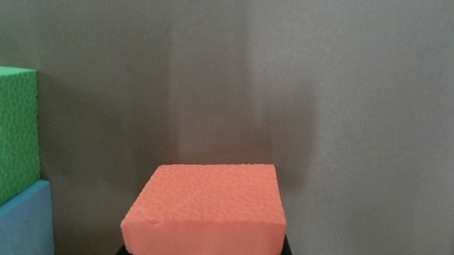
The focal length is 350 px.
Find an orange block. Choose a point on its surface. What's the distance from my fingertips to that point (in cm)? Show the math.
Where the fingertips would meet: at (209, 254), depth: about 16.4 cm
Orange block: at (203, 229), depth: about 12.6 cm
Forward = object depth - fingertip depth = 12.6 - 16.4 = -3.8 cm
Right of the fingertips: about 0.0 cm
Down from the fingertips: about -2.4 cm
Distance = sqrt(forward^2 + right^2 + down^2) = sqrt((-3.8)^2 + 0.0^2 + (-2.4)^2) = 4.5 cm
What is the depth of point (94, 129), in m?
0.177
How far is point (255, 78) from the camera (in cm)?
16.7
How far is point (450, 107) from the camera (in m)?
0.165
